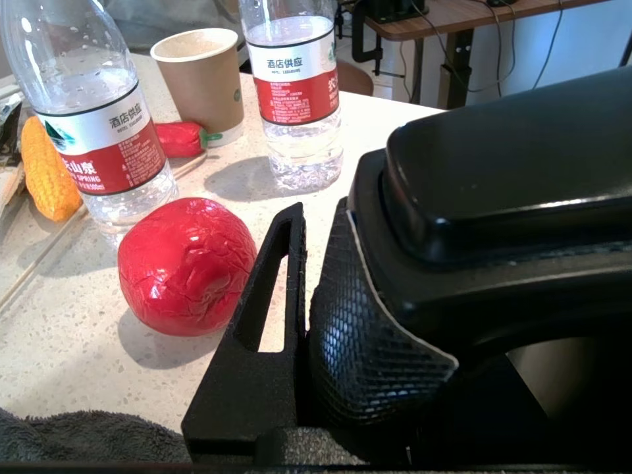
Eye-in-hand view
From where this photo was taken, how far away is the spot at pixel 112,49?

9.5 inches

Give the depth of the spot at pixel 126,268 relative to the camera.

9.0 inches

Can you tell me which is farther away, the spot at pixel 143,401 or the spot at pixel 52,255?

the spot at pixel 52,255

Tell me which of the spot at pixel 528,75 and the spot at pixel 126,410 is more distant from the lens.

the spot at pixel 528,75

How far is the spot at pixel 68,252 from where the picture was taken?

12.9 inches

Say how far the spot at pixel 528,75 is from the spot at pixel 52,255.

63.6 inches

How much distance lies between the spot at pixel 112,49 and the spot at pixel 68,252, point to point?

6.6 inches

